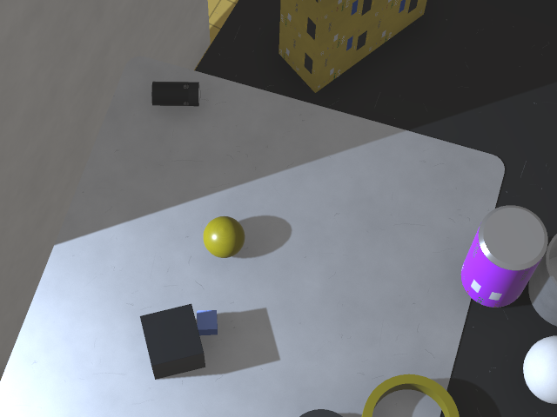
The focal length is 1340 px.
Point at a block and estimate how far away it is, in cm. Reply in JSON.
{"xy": [173, 341], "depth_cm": 129.1}
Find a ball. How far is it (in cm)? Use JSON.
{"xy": [224, 236], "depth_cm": 134.3}
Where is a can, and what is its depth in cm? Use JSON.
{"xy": [504, 255], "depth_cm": 125.5}
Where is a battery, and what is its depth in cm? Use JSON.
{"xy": [175, 94], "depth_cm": 142.2}
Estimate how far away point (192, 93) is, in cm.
142.2
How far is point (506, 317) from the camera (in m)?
1.361
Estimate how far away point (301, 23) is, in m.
1.357
